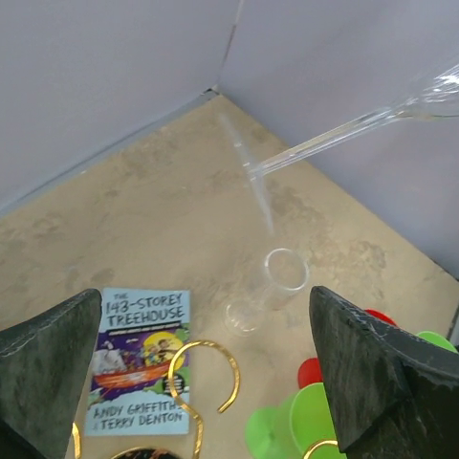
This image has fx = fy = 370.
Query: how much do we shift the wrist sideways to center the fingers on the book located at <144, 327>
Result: 10.6cm left, more or less.
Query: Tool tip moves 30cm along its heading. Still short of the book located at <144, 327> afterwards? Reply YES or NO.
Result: NO
